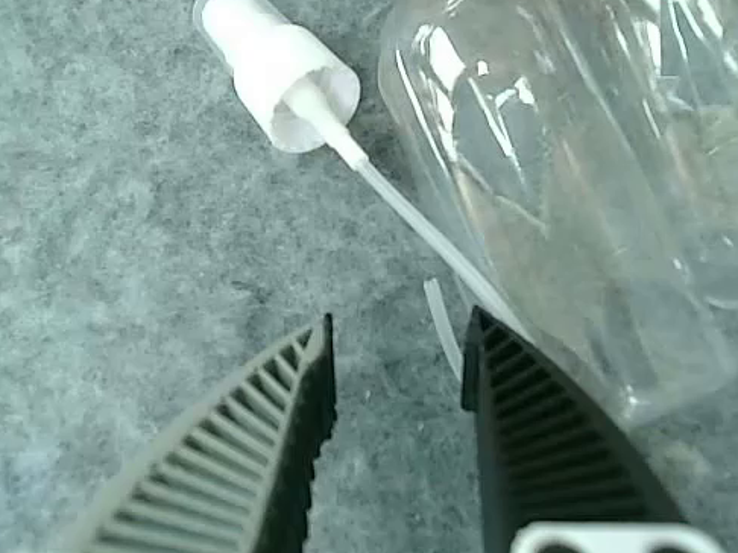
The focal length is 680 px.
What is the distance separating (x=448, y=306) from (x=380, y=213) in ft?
0.102

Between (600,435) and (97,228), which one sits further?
(97,228)

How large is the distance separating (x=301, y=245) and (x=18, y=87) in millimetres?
97

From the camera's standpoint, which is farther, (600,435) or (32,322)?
(32,322)

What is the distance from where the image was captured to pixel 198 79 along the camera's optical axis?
0.645 ft

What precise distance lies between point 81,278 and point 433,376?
0.098m

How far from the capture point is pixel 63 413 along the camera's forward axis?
0.604ft

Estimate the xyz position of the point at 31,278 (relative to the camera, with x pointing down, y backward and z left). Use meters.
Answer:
(0.001, -0.192, 0.091)

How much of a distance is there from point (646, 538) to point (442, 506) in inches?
3.88

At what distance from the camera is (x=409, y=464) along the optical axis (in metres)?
0.171

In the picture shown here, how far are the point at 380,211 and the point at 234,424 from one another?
0.295ft

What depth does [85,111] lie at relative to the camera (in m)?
0.199

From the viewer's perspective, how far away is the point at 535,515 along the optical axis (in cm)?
8.4

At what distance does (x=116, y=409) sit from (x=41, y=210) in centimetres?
5.9

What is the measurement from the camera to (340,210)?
18.5cm

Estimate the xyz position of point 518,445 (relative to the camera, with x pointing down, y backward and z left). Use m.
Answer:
(0.024, -0.097, -0.021)

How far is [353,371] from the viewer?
0.176 m

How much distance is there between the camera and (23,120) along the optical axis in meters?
0.201

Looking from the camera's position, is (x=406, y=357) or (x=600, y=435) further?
(x=406, y=357)

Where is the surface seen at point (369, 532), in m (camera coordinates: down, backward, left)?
(0.061, -0.167, 0.000)

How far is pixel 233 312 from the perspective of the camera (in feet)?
0.600
